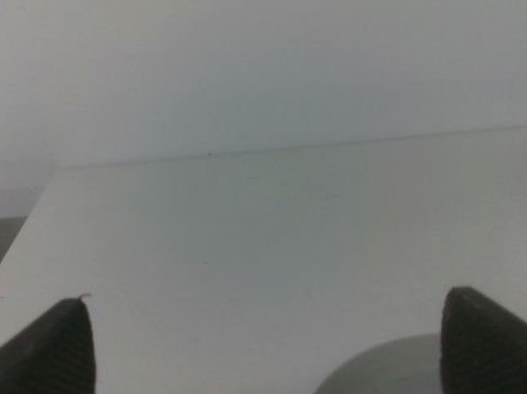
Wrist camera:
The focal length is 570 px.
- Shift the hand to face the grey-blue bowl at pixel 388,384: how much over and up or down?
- right: 8 cm and down: 16 cm
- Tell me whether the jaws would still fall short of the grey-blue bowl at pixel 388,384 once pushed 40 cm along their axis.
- nope
